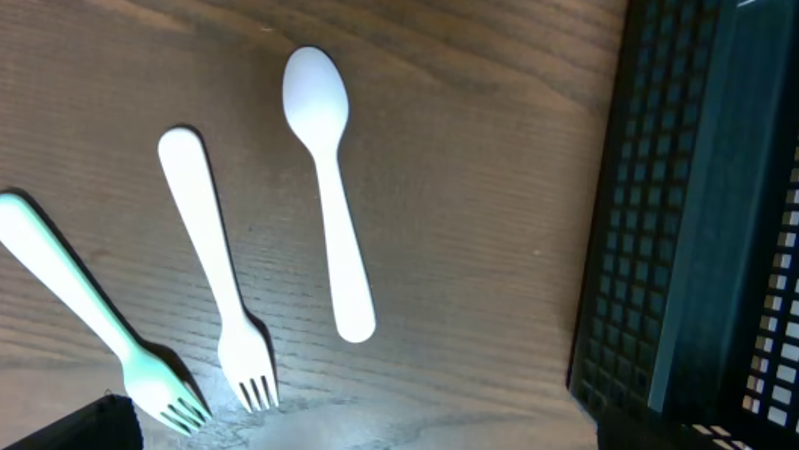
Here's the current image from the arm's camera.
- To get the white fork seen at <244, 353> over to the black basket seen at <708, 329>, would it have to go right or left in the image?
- Right
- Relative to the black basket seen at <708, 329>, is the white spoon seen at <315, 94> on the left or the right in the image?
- Left
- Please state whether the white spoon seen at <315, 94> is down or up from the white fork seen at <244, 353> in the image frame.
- Up
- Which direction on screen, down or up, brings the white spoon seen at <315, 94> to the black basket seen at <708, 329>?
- Down
